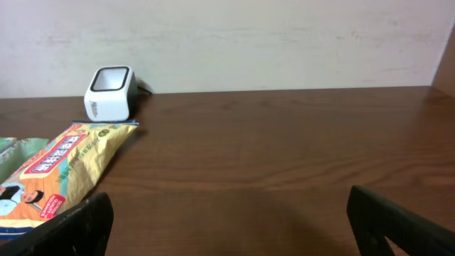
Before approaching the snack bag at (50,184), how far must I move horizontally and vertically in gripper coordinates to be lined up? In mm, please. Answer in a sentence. Go 215 millimetres left and 109 millimetres down.
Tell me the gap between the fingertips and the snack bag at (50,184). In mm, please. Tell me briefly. About 285 millimetres from the snack bag at (50,184).
